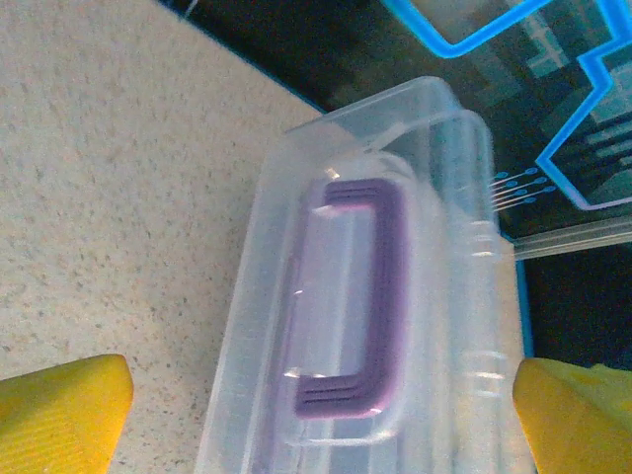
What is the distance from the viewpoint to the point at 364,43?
1.353 feet

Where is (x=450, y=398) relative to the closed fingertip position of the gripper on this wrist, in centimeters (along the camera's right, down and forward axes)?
(6.1, 4.1, 8.4)

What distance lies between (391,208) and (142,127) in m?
0.237

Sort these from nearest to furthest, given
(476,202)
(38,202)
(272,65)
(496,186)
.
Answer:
1. (476,202)
2. (38,202)
3. (272,65)
4. (496,186)

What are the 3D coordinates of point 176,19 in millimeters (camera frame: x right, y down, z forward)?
(-137, -212, 372)

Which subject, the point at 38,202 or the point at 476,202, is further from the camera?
the point at 38,202

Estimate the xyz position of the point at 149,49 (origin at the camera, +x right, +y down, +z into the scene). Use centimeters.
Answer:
(-15.1, -16.9, 34.5)

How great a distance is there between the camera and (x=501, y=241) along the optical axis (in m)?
0.778

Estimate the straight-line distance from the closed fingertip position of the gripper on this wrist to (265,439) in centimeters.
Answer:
14.2

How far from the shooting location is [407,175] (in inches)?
8.53

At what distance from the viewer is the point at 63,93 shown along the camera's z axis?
0.950ft

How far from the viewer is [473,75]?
0.439m

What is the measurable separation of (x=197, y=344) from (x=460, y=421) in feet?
0.711

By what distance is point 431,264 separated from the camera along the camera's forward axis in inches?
7.75

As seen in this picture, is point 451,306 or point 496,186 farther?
point 496,186

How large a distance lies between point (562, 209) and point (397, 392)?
69.3 cm

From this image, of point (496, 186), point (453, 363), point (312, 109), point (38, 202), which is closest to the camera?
point (453, 363)

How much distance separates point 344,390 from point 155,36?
1.148 feet

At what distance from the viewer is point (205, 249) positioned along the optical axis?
34.0 cm

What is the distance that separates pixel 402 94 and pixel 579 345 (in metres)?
0.724

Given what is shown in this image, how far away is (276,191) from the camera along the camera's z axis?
257 millimetres

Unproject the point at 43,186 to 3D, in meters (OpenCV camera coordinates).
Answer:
(-0.191, -0.035, 0.267)

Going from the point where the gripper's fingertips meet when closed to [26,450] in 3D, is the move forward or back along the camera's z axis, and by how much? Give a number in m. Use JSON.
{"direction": "back", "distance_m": 0.030}

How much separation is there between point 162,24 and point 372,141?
25.8cm

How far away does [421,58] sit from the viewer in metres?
0.425

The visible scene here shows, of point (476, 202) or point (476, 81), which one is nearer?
point (476, 202)

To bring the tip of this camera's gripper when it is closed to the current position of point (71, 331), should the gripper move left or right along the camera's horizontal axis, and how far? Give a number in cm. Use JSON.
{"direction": "left", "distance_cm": 16.8}
